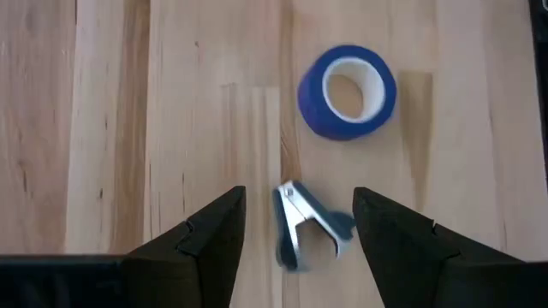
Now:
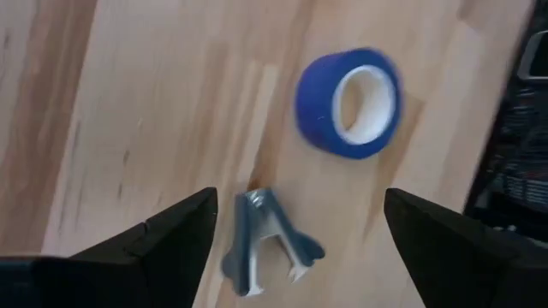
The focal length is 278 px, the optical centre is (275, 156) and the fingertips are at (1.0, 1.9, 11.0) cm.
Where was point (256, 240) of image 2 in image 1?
[295, 225]
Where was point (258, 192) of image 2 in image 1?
[287, 185]
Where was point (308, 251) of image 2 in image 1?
[345, 226]
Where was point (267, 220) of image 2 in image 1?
[301, 206]
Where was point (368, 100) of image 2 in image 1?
[363, 85]
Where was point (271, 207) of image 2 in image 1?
[301, 195]
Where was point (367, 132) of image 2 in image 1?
[370, 111]
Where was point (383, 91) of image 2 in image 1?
[369, 73]
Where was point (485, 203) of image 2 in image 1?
out of view
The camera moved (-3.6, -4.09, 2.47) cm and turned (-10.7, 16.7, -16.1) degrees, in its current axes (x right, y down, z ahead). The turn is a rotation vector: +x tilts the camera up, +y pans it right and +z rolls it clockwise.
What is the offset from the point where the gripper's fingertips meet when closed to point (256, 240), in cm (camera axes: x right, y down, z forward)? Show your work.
In image 1: (295, 225)
Lens distortion: small
Corrected for the turn = (295, 225) rotated by (10.7, -16.7, 16.1) degrees = (201, 165)
Parallax in y = 165 - 240 = -75 px
Pixels from centre = 165 - 156 = 9 px
Depth = (focal length × move down - pixels from centre × move ahead) / parallax = (278 × (-4.09) - 9 × 2.47) / (-75) = (-1137.02 - 22.23) / (-75) = -1159.25 / (-75) = 15.5 cm
Right of the camera = (x - centre x) × depth / focal length = (256 - 275) × 15.5 / 278 = -1.1 cm
Down from the camera = (y - centre y) × depth / focal length = (240 - 156) × 15.5 / 278 = 4.7 cm
Offset = (right, down, depth) - fingertips = (-1.1, 4.7, 15.5) - (1.0, 1.9, 11.0) = (-2.1, 2.8, 4.5) cm
Would the fingertips close on that exact spot? no
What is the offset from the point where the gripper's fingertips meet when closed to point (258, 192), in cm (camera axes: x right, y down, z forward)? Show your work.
In image 1: (287, 185)
Lens distortion: small
Corrected for the turn = (287, 185) rotated by (10.7, -16.7, 16.1) degrees = (204, 124)
Parallax in y = 124 - 192 = -68 px
Pixels from centre = 124 - 156 = -32 px
Depth = (focal length × move down - pixels from centre × move ahead) / parallax = (278 × (-4.09) - (-32) × 2.47) / (-68) = (-1137.02 - (-79.04)) / (-68) = -1057.98 / (-68) = 15.6 cm
Right of the camera = (x - centre x) × depth / focal length = (258 - 275) × 15.6 / 278 = -1.0 cm
Down from the camera = (y - centre y) × depth / focal length = (192 - 156) × 15.6 / 278 = 2.0 cm
Offset = (right, down, depth) - fingertips = (-1.0, 2.0, 15.6) - (1.0, 1.9, 11.0) = (-2.0, 0.1, 4.6) cm
Would the fingertips close on that exact spot? no
